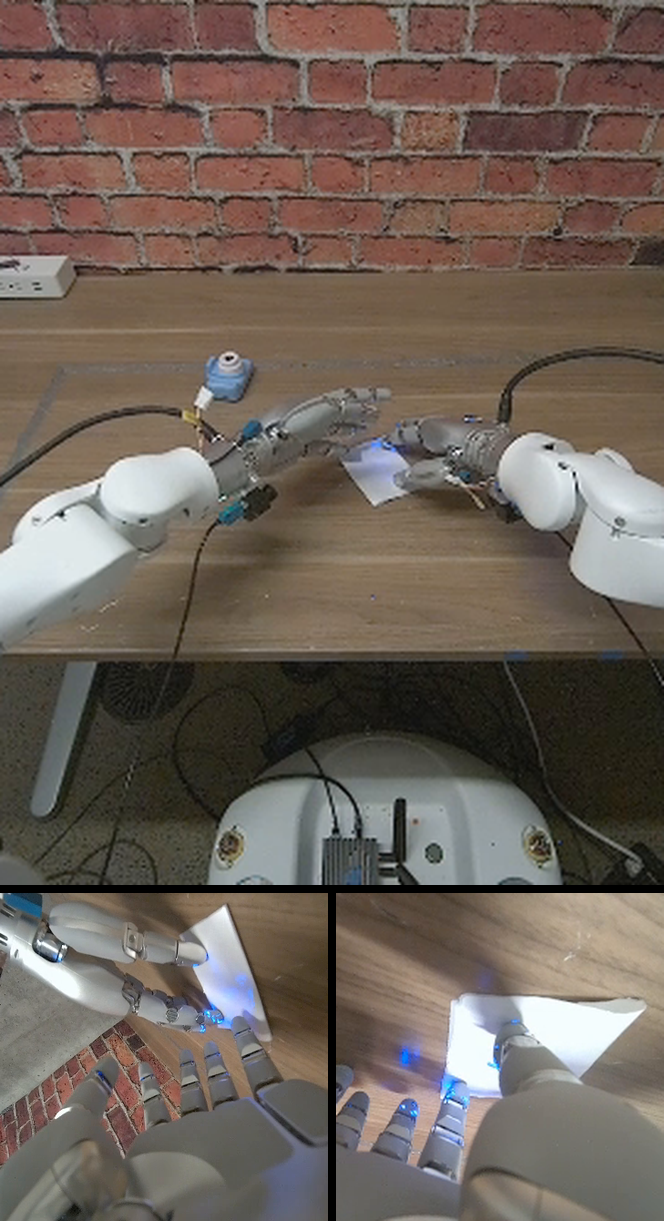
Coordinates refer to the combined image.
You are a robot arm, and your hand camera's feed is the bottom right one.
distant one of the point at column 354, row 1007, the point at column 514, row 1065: The point at column 354, row 1007.
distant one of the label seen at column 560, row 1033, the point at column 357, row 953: The label seen at column 560, row 1033.
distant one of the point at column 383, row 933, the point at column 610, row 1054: The point at column 610, row 1054.
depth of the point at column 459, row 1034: 15.2 cm.
